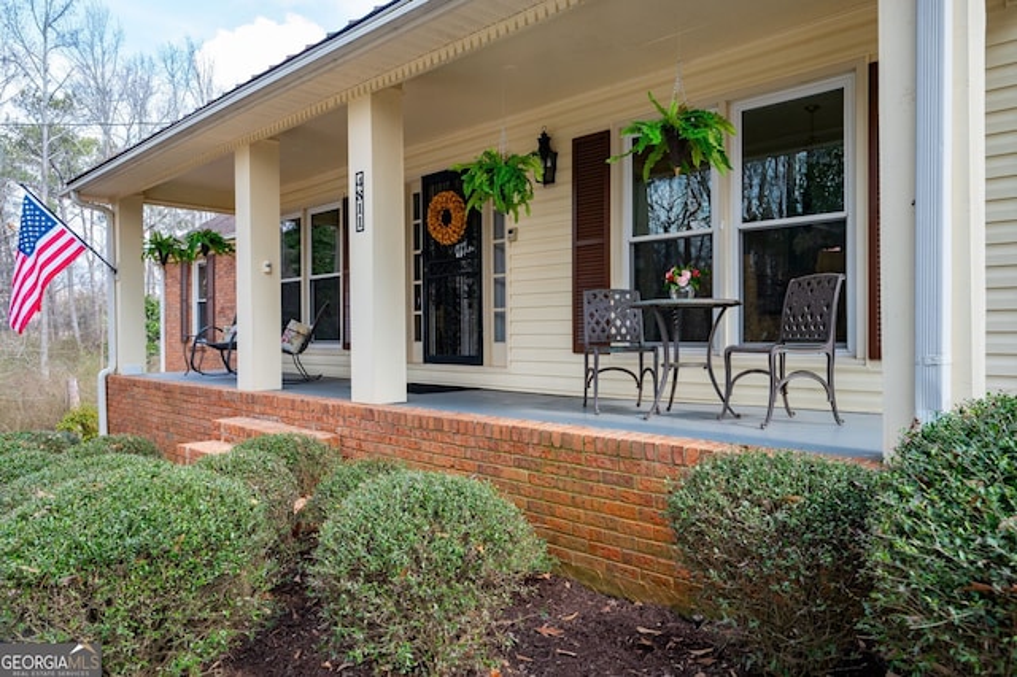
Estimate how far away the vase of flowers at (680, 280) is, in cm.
387.3
